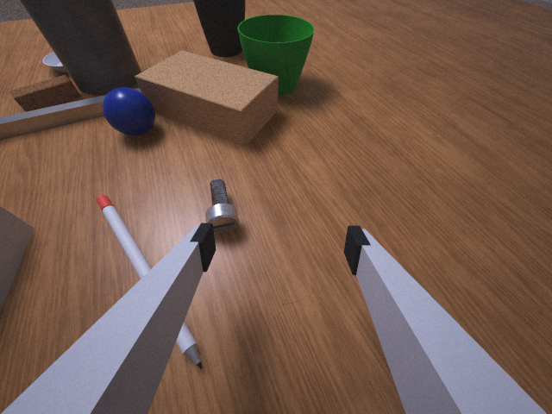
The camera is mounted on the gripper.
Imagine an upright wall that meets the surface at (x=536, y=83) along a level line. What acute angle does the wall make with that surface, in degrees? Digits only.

90

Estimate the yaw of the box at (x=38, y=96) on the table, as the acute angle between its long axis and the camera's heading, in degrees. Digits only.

45

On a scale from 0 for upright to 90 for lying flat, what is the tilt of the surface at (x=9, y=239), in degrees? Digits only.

0

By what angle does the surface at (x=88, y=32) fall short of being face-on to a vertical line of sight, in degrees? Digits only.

90

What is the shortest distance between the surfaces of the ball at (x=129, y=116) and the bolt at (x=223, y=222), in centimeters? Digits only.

9.9

